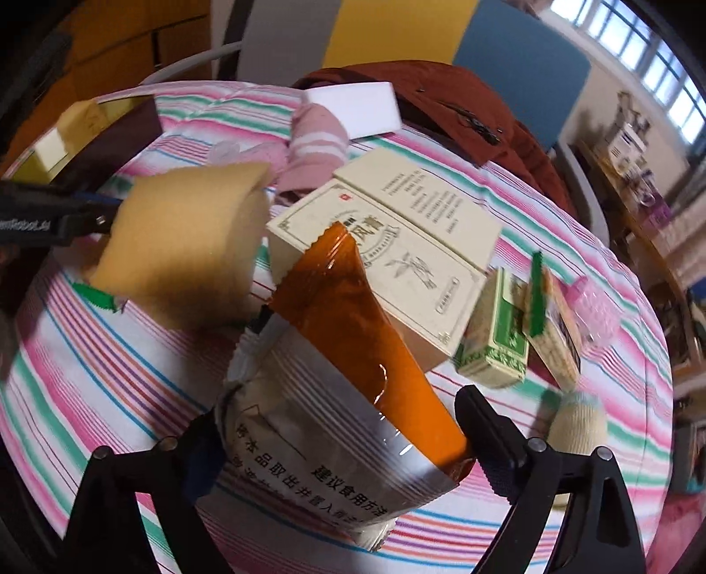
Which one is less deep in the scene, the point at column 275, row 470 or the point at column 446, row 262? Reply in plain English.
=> That's the point at column 275, row 470.
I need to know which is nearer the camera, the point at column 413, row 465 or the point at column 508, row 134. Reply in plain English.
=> Should be the point at column 413, row 465.
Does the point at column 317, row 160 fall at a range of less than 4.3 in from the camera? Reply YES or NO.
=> NO
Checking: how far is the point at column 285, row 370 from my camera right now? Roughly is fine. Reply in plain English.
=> Approximately 3 in.
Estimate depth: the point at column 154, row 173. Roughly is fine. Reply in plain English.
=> 7 in or so.
